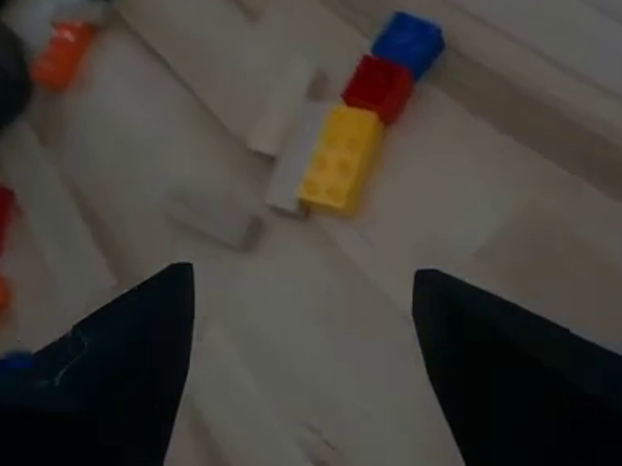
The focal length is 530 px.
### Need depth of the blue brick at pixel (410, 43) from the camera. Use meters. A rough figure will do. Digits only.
0.33

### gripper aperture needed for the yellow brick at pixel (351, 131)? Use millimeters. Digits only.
34

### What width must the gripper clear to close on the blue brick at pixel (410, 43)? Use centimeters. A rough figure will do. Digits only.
4

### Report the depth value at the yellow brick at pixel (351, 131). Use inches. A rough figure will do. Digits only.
13

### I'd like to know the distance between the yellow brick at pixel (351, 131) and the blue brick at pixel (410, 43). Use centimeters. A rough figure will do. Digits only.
7

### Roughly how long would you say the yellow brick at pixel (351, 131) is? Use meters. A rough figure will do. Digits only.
0.07

